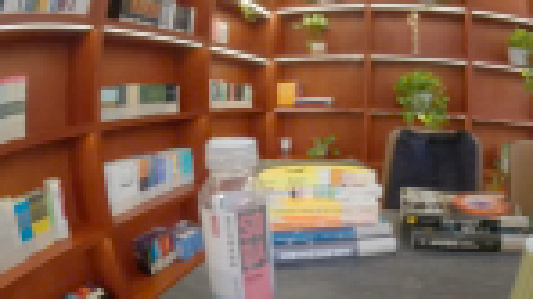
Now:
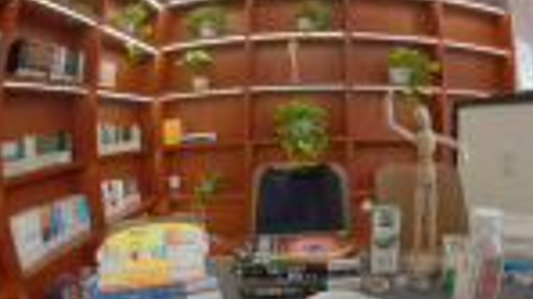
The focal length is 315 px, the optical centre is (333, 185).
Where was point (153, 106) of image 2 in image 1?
[266, 66]
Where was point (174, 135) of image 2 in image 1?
[288, 97]
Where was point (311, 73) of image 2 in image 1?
[432, 46]
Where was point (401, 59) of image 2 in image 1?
[520, 40]
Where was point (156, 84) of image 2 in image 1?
[270, 46]
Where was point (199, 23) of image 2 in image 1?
out of view
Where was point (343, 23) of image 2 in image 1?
out of view
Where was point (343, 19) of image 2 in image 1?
out of view
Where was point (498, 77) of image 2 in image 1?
out of view
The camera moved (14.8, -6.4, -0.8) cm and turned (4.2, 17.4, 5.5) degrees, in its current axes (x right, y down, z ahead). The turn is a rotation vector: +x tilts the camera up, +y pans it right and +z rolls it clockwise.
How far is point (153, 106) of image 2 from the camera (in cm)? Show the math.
Same point in image 1: (266, 66)
Lens distortion: too large to triangulate
Estimated depth: about 233.7 cm
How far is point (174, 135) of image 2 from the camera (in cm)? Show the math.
Same point in image 1: (288, 97)
Lens distortion: too large to triangulate
Estimated depth: about 245.7 cm
